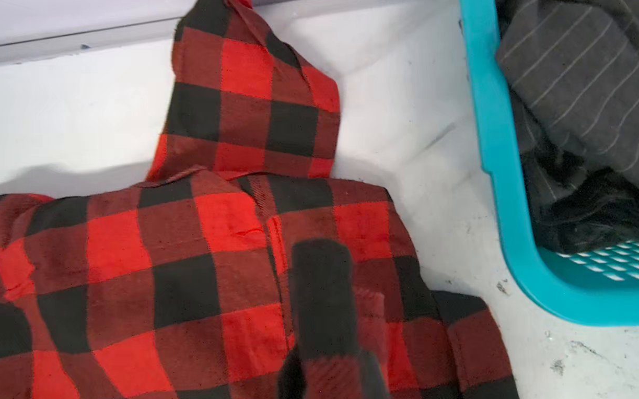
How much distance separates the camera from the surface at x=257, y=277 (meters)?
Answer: around 0.259m
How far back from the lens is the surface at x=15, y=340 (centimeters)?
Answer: around 28.5cm
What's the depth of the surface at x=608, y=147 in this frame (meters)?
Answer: around 0.145m
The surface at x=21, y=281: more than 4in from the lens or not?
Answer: yes
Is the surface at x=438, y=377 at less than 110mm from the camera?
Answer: no
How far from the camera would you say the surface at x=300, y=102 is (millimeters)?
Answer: around 270mm
